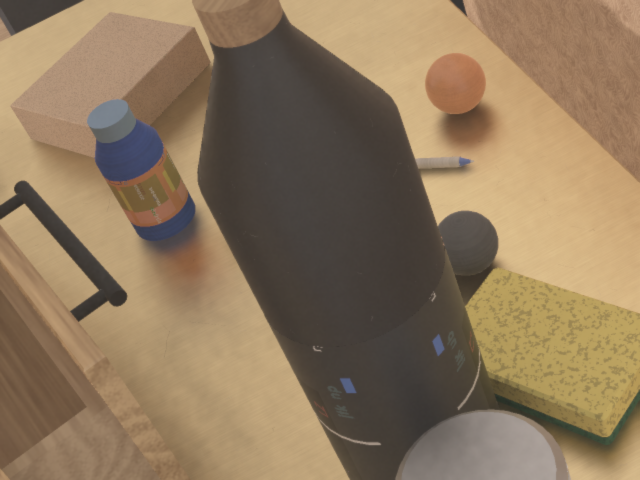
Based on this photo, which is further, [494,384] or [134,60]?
[134,60]

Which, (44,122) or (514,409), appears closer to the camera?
(514,409)

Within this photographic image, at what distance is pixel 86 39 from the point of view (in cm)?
99.0

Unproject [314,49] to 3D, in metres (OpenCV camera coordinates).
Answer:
(-0.002, -0.073, 0.445)

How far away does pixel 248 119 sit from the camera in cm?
43.9

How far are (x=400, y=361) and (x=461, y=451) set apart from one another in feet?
0.153

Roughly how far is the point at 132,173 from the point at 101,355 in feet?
0.926

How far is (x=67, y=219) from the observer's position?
2.907ft

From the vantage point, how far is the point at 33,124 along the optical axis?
0.954 m

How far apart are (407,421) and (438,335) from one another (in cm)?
4.7

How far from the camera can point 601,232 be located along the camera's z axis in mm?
711

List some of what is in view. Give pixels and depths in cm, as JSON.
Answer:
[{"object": "bottle", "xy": [335, 237], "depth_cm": 45.6}, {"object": "sponge", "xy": [558, 353], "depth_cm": 62.6}]

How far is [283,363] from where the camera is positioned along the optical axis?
71.6 cm

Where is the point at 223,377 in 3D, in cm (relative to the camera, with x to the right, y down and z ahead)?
(-6.0, 8.5, 72.3)

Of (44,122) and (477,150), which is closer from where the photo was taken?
(477,150)

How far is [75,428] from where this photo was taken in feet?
1.776

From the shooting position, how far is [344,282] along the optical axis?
472 mm

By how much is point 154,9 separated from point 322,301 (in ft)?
2.143
